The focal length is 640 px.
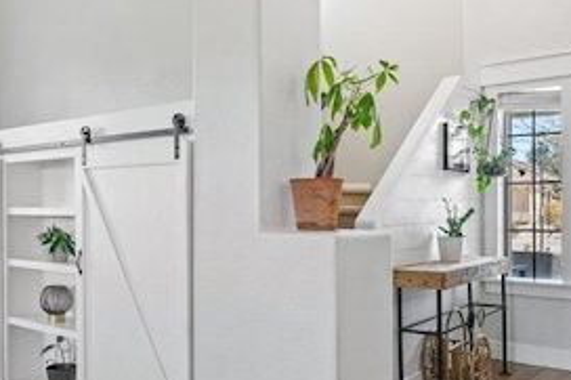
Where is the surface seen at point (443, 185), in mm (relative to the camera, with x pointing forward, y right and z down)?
(4682, 1071, -25)

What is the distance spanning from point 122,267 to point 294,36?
1269mm

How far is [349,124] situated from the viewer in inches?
104

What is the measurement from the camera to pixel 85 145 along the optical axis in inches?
121

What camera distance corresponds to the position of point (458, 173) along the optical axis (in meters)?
4.88

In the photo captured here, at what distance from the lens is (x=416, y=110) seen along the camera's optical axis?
218 inches

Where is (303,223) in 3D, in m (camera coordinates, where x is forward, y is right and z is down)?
(2.43, 0.05, 0.13)

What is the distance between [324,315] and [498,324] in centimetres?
334

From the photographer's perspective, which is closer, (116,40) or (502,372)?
(116,40)

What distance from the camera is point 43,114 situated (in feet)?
13.3

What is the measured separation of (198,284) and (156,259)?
0.28m

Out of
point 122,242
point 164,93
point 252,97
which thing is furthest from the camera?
point 164,93

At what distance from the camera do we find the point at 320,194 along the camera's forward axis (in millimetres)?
2396

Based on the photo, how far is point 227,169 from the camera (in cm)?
250

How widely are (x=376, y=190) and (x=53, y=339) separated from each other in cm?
218

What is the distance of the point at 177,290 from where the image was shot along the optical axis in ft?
8.77

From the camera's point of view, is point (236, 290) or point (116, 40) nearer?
point (236, 290)

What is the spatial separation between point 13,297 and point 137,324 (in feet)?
4.14

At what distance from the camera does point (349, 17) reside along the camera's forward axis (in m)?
5.97

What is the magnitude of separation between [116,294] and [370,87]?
376 cm

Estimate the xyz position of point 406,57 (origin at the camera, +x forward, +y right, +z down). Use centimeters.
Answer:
(572, 99, -112)

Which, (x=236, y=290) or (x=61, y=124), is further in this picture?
(x=61, y=124)

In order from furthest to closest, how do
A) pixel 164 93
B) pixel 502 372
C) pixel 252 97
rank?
pixel 502 372, pixel 164 93, pixel 252 97
